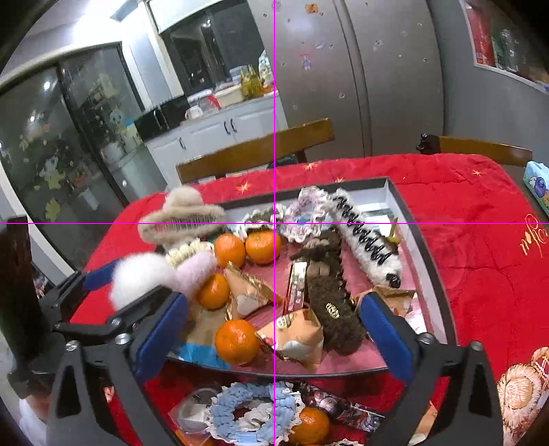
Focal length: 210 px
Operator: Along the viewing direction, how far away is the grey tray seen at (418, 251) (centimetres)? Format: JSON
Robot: {"value_cm": 16.3}
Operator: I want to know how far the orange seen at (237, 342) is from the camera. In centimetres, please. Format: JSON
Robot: {"value_cm": 14.3}
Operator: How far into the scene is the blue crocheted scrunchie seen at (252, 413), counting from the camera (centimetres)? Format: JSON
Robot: {"value_cm": 10.0}
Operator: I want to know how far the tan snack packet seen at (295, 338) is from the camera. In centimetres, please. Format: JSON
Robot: {"value_cm": 12.0}
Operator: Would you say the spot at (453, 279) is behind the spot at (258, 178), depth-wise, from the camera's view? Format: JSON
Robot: {"value": false}
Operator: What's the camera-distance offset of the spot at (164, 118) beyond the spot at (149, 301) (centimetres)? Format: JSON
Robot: {"value_cm": 126.0}
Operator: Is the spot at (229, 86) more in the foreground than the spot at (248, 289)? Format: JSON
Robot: {"value": false}
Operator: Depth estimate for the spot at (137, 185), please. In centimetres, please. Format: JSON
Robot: {"value_cm": 169.3}
